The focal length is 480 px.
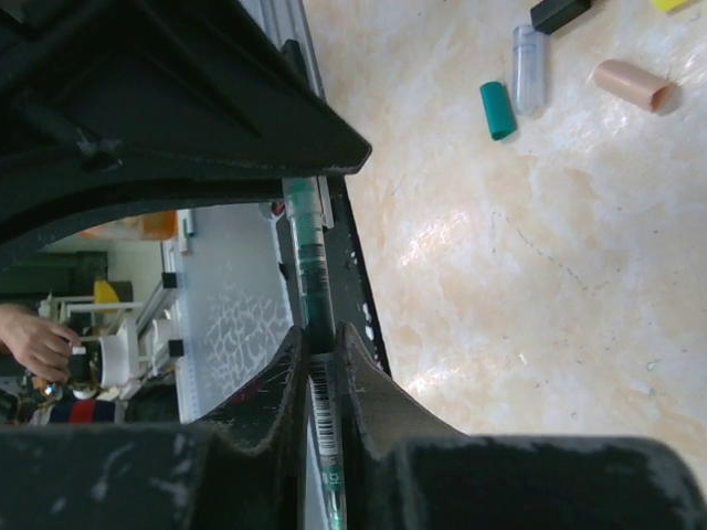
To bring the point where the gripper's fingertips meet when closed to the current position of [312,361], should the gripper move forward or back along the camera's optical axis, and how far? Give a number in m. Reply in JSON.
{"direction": "back", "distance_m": 0.042}

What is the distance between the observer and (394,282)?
1.134 ft

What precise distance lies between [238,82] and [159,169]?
0.04 meters

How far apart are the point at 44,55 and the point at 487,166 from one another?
0.23 meters

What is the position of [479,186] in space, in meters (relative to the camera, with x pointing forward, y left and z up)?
(0.281, -0.074, 0.046)

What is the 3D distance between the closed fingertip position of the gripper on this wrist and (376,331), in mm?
219

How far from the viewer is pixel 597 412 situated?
0.22 meters

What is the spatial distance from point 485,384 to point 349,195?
18.9 centimetres

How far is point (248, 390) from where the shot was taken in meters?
0.09

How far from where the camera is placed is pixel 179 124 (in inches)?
4.99

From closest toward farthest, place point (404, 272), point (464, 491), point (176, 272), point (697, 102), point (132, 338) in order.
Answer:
point (464, 491) < point (697, 102) < point (404, 272) < point (176, 272) < point (132, 338)

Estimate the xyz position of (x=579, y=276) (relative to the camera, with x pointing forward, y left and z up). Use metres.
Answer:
(0.231, -0.108, -0.006)

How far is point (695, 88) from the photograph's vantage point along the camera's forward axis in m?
0.19

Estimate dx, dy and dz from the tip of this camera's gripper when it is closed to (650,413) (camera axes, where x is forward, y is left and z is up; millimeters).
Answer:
(56, -135, -42)

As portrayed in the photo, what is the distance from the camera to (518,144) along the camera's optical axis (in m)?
0.26

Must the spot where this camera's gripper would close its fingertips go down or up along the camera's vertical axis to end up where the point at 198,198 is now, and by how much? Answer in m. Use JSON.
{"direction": "up", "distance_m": 0.042}

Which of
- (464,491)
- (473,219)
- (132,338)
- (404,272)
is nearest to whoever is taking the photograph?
(464,491)

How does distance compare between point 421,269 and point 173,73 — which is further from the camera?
point 421,269

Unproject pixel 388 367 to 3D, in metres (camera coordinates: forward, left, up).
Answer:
(0.352, -0.025, -0.075)

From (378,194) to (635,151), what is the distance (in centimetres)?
18.4

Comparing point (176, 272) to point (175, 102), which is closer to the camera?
point (175, 102)

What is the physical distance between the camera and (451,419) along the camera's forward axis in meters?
0.30

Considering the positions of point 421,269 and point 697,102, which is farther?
point 421,269

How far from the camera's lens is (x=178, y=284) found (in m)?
0.80

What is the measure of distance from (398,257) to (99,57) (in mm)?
247

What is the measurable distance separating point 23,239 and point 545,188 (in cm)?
22.5

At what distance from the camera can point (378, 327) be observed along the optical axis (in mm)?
362
